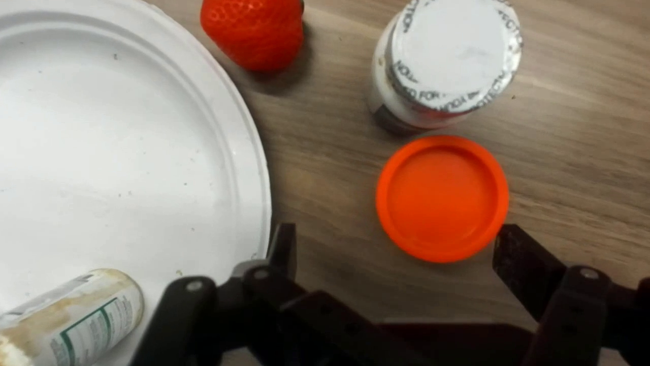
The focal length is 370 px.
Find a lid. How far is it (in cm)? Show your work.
Position in the image: (443, 184)
Opposite edges: (376, 199), (508, 199)
Apparent size = 508 - 376 = 132 px
Real size: about 5.1 cm
Distance from the camera = focal length * real size / apparent size = 370 * 5.1 / 132 = 14.3 cm
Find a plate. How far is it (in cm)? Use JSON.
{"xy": [136, 193], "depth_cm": 20.8}
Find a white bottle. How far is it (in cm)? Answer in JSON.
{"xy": [62, 329], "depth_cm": 15.7}
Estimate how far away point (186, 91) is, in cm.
18.9
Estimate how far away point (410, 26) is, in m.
0.11
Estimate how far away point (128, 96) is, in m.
0.20
